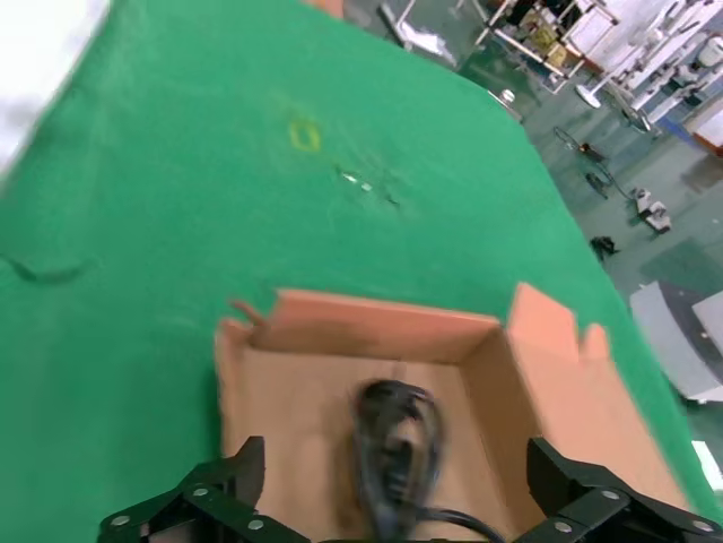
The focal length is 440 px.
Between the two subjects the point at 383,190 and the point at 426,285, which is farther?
the point at 383,190

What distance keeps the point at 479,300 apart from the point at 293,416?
230mm

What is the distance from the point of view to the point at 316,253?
354mm

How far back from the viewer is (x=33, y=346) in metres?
0.22

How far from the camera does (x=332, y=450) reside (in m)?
0.27

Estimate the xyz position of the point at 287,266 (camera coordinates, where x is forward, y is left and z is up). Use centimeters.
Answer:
(33.0, 5.7, 0.6)

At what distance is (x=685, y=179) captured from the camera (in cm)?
477.4

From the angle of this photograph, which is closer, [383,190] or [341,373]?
[341,373]

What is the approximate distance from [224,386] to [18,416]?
91 millimetres

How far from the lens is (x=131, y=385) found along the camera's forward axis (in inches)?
9.08

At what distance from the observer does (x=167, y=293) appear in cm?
27.1

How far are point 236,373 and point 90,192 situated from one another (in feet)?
0.47

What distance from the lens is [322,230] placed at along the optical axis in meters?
0.37

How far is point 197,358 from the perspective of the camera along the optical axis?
0.26 metres

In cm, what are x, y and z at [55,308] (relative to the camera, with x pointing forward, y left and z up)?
(23.1, 16.2, -1.8)

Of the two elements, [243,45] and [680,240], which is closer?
[243,45]

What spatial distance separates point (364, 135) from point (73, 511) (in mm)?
416
